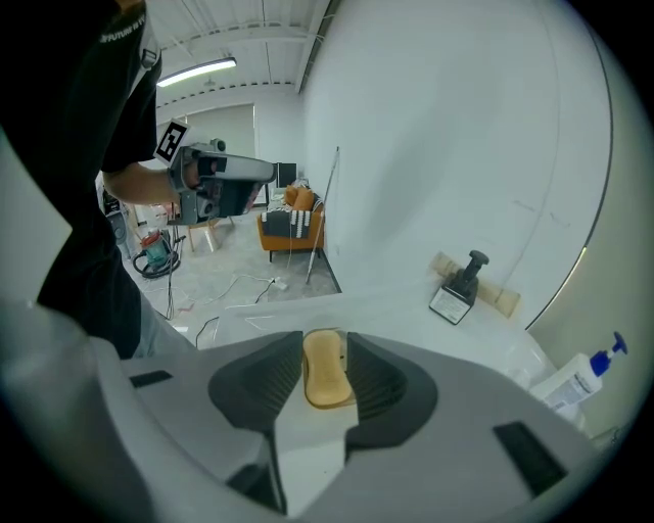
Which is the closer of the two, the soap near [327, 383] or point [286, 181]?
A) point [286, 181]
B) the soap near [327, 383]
B)
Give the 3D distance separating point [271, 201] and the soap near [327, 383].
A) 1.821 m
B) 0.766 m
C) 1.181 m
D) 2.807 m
D)
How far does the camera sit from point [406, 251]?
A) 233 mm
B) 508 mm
B)
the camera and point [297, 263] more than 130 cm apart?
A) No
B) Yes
B)
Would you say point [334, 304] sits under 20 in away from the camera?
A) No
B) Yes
B)
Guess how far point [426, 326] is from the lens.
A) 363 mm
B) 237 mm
B)
